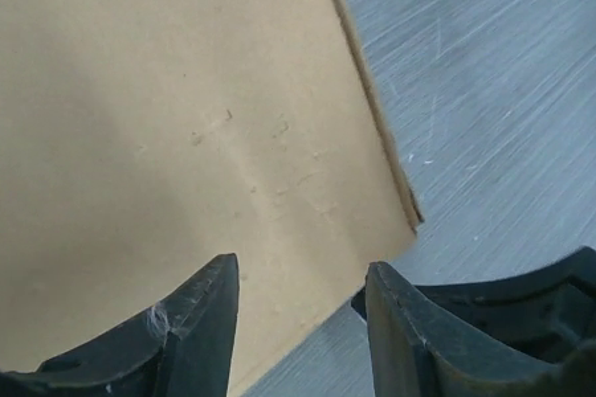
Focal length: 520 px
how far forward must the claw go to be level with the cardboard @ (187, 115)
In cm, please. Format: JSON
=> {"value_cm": 5.2}
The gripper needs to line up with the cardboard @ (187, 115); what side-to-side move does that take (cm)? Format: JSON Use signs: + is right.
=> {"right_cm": -3.7}
